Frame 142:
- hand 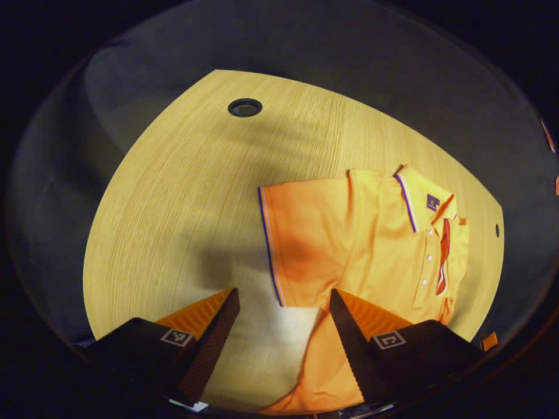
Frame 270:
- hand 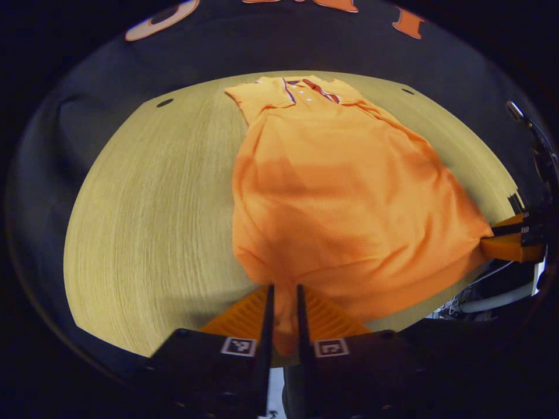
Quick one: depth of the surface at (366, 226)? ~6.5 inches.
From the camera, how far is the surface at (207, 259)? ~6.3 inches.
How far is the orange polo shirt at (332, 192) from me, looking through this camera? ~7.3 inches.
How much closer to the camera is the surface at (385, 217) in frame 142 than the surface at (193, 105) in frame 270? 4.5 inches.
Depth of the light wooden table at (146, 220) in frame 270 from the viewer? ~7.2 inches.
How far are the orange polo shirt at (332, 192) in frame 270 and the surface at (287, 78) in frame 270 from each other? ~17.7 inches.
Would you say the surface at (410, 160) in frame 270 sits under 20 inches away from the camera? Yes.
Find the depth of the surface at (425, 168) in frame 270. ~7.8 inches.
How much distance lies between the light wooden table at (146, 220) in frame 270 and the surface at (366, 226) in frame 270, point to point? ~9.6 inches.
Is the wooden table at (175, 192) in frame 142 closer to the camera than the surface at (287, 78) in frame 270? Yes.
